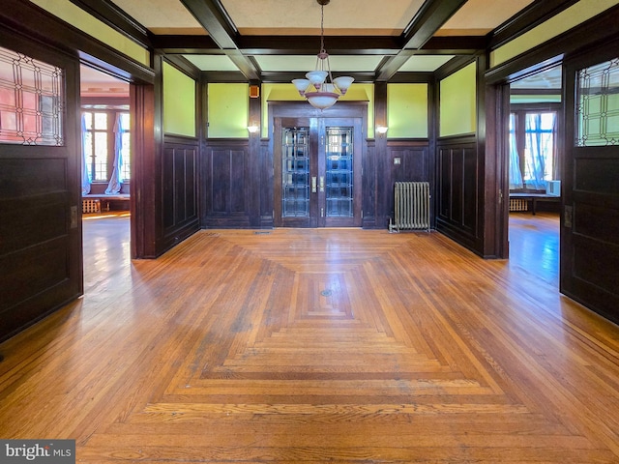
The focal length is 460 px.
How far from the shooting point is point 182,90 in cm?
789

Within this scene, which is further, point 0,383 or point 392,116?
point 392,116

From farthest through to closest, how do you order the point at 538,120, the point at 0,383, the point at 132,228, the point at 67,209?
the point at 538,120
the point at 132,228
the point at 67,209
the point at 0,383

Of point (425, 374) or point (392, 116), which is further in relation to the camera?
point (392, 116)

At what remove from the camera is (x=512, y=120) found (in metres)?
12.1

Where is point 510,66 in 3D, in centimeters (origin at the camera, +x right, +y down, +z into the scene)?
(242, -200, 557)

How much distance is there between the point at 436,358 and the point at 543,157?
10.8 m

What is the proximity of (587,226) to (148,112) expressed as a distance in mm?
5448

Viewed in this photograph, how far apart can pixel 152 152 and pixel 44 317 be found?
3089mm

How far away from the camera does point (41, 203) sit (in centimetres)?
395

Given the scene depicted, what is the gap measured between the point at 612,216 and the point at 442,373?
220cm

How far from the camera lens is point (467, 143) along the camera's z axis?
733 centimetres

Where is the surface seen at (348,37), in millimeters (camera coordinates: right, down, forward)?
(539, -2683, 6363)

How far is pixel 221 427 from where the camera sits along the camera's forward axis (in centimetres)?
235

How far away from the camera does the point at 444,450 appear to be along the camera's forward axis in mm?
2166

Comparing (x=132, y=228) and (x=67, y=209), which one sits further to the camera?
(x=132, y=228)

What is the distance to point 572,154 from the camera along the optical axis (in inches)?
175

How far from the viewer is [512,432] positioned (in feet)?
7.55

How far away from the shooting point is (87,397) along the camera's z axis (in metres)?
2.65

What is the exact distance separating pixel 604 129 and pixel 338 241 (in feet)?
15.2

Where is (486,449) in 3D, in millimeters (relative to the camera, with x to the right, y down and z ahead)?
(828, 1023, 2168)

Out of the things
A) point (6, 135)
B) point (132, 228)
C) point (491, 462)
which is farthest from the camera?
point (132, 228)

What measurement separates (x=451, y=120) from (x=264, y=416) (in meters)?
6.99
